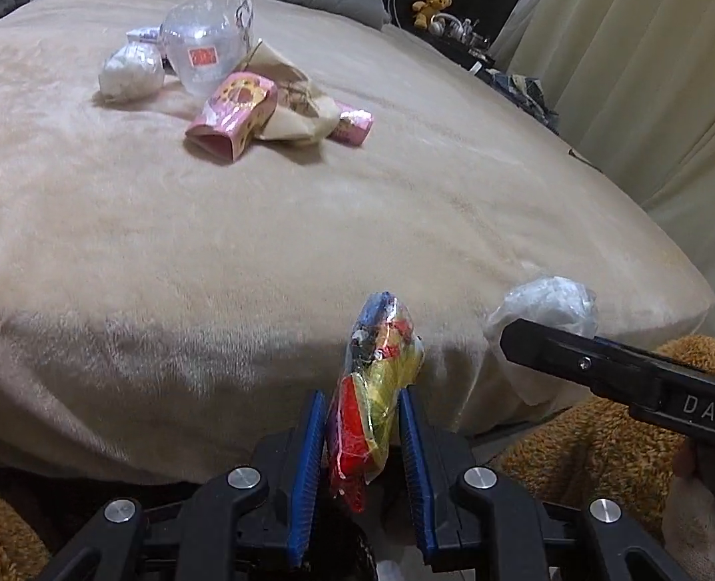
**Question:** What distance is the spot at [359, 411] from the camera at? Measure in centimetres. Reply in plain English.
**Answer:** It's 10.3cm away.

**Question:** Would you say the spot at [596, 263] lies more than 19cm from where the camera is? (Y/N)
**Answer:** Y.

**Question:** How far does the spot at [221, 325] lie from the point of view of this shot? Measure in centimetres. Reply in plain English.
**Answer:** 17.9cm, roughly.

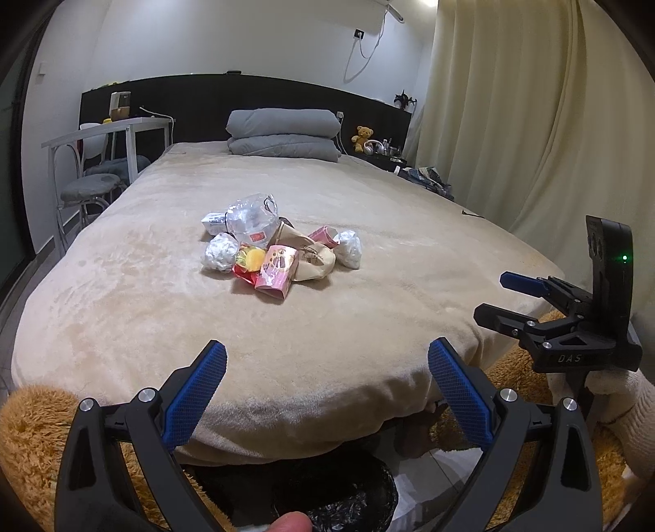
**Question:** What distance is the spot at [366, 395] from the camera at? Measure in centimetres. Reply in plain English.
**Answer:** It's 25.0cm away.

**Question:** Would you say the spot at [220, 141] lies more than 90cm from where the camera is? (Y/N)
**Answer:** Y.

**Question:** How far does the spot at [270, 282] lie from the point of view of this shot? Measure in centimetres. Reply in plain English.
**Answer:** 28.1cm, roughly.

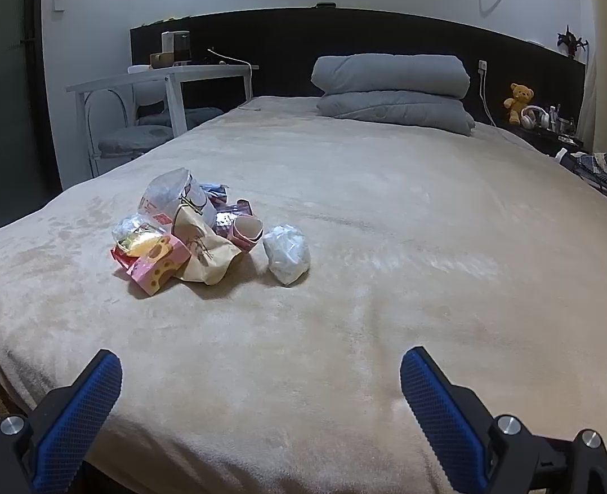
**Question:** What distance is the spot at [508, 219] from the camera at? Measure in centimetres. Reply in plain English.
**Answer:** It's 51.8cm away.

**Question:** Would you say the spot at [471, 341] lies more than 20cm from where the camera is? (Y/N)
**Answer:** Y.

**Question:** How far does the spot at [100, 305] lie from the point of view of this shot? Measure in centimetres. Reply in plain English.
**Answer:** 29.7cm, roughly.

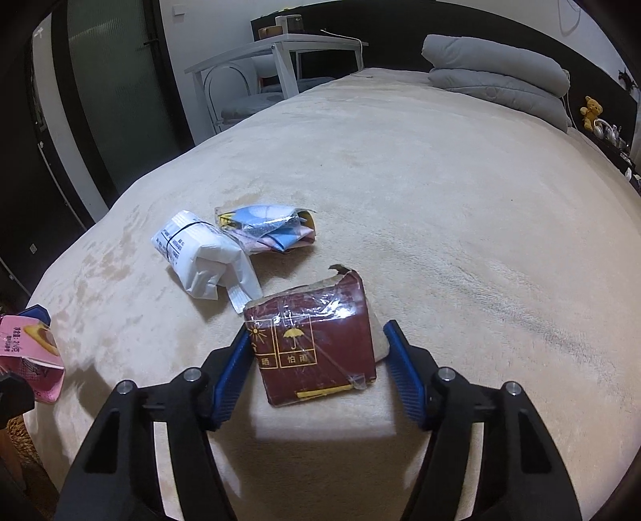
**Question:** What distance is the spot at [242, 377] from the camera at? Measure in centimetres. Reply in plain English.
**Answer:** It's 9.1cm away.

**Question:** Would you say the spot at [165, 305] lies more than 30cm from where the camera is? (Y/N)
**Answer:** N.

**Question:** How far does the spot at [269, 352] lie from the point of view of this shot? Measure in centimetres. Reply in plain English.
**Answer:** 9.9cm, roughly.

